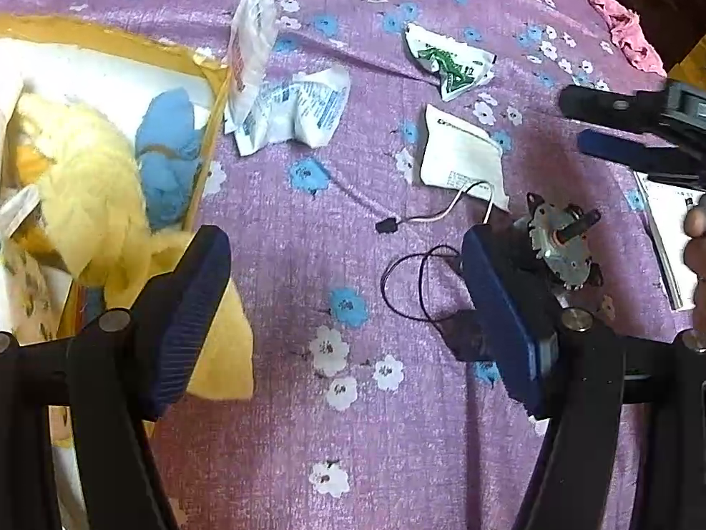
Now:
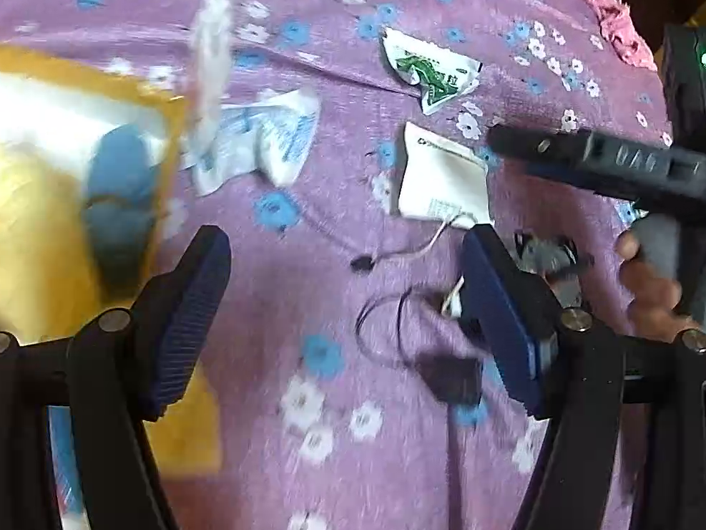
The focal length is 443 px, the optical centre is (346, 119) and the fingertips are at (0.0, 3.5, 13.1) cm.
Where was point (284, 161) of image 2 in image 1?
[318, 127]
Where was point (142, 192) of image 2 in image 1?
[189, 146]
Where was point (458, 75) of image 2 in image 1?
[475, 67]
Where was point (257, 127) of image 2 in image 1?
[294, 95]
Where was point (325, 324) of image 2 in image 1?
[351, 279]
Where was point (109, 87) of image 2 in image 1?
[160, 56]
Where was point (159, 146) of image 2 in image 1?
[206, 109]
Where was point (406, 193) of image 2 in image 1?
[427, 166]
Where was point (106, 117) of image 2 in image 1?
[156, 82]
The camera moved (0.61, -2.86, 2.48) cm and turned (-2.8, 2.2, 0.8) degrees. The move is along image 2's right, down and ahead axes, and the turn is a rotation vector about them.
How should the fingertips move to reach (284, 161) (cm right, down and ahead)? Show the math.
In image 1: (318, 127)
Lens distortion: small
Corrected for the turn = (318, 127) rotated by (2.8, -2.2, -0.8) degrees = (301, 106)
Parallax in y = 106 - 161 = -55 px
Pixels from centre = 106 - 119 = -13 px
Depth = (focal length · move down - pixels from centre · move ahead) / parallax = (443 · (-2.86) - (-13) · 2.48) / (-55) = (-1266.98 - (-32.24)) / (-55) = -1234.74 / (-55) = 22.4 cm
Right of the camera = (x - centre x) · depth / focal length = (284 - 346) · 22.4 / 443 = -3.1 cm
Down from the camera = (y - centre y) · depth / focal length = (161 - 119) · 22.4 / 443 = 2.1 cm
Offset = (right, down, depth) - fingertips = (-3.1, 2.1, 22.4) - (0.0, 3.5, 13.1) = (-3.1, -1.4, 9.3) cm
Is that point where the fingertips would close? no
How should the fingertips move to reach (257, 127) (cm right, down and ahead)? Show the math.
In image 1: (294, 95)
Lens distortion: small
Corrected for the turn = (294, 95) rotated by (2.8, -2.2, -0.8) degrees = (276, 74)
Parallax in y = 74 - 127 = -53 px
Pixels from centre = 74 - 119 = -45 px
Depth = (focal length · move down - pixels from centre · move ahead) / parallax = (443 · (-2.86) - (-45) · 2.48) / (-53) = (-1266.98 - (-111.6)) / (-53) = -1155.38 / (-53) = 21.8 cm
Right of the camera = (x - centre x) · depth / focal length = (257 - 346) · 21.8 / 443 = -4.4 cm
Down from the camera = (y - centre y) · depth / focal length = (127 - 119) · 21.8 / 443 = 0.4 cm
Offset = (right, down, depth) - fingertips = (-4.4, 0.4, 21.8) - (0.0, 3.5, 13.1) = (-4.4, -3.1, 8.7) cm
Is that point where the fingertips would close? no
